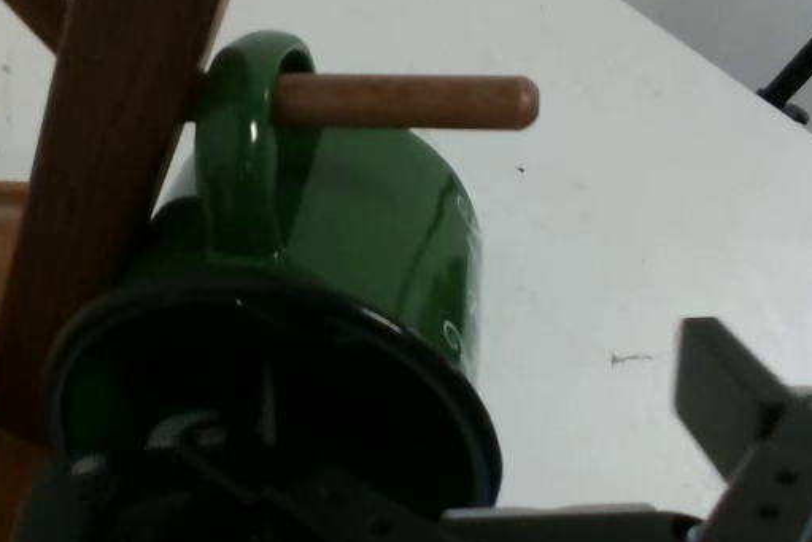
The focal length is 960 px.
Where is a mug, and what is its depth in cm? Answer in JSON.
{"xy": [361, 223], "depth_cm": 18.2}
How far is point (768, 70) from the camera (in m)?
0.958
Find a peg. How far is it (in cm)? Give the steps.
Pixel: (407, 102)
Endpoints: (275, 100), (539, 103)
Apparent size = sqrt((539 - 275)^2 + (103 - 100)^2) = 264 px
True size: about 4.5 cm
Distance = focal length * true size / apparent size = 960 * 4.5 / 264 = 16.4 cm
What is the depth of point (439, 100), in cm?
15.9
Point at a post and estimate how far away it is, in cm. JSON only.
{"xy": [127, 135], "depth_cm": 17.0}
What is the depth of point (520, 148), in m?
0.445
